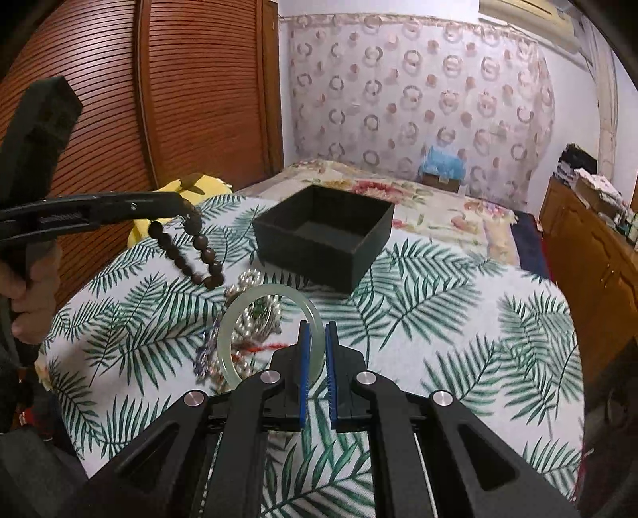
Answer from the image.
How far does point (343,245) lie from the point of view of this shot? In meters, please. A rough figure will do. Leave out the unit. 0.32
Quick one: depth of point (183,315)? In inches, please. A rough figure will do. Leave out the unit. 9
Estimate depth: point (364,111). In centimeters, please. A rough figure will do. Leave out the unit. 173
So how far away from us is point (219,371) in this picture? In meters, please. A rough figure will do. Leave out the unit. 0.18
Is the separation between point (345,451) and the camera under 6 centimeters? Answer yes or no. No
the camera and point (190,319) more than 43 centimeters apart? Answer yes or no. No
